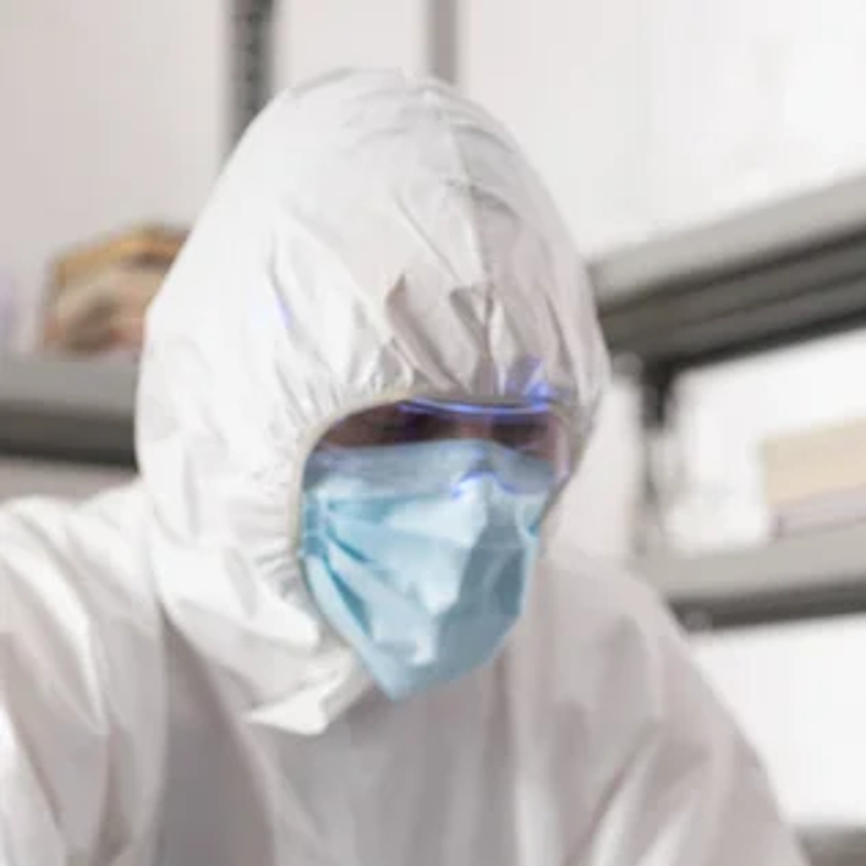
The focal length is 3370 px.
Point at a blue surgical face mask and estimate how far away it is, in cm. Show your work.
Location: (423, 552)
Edges: (368, 667), (478, 439)
Size in the image = sqrt((478 - 368)^2 + (667 - 439)^2) = 253 px
Actual size: about 14.2 cm
Distance = focal length * actual size / size in the image = 3370 * 14.2 / 253 = 189.1 cm
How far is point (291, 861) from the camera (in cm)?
199.7
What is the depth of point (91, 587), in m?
1.937
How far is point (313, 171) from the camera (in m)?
1.914
